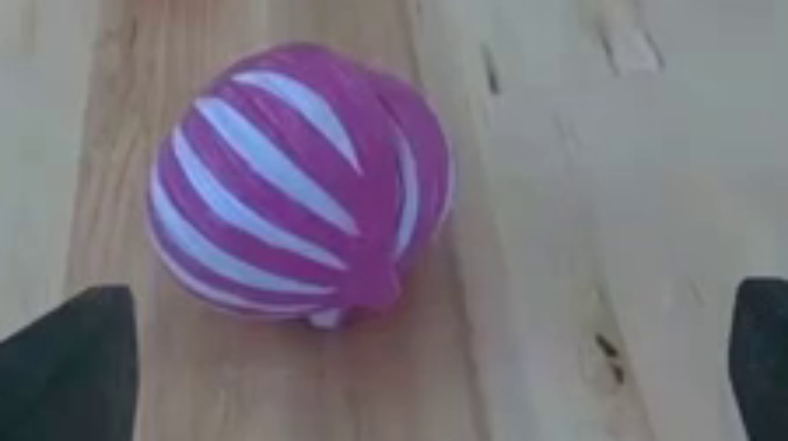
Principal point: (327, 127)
Operator: In the camera's frame, with x right, y up, z backward, what is the (x, y, z) position of the pink-and-white striped ball in cm?
Robot: (-0.5, -0.9, -18.4)
